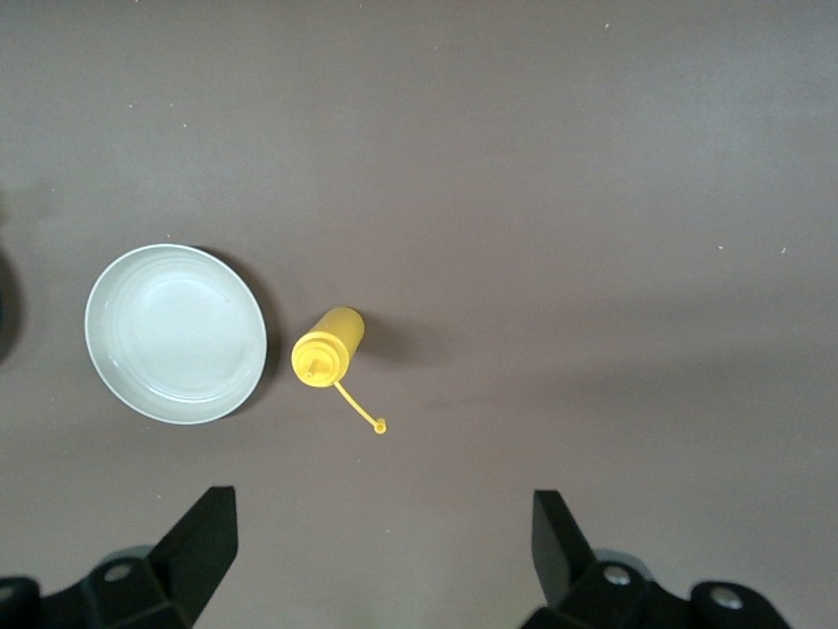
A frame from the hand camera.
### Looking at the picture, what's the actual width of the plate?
199 millimeters

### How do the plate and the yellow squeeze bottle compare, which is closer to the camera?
The yellow squeeze bottle

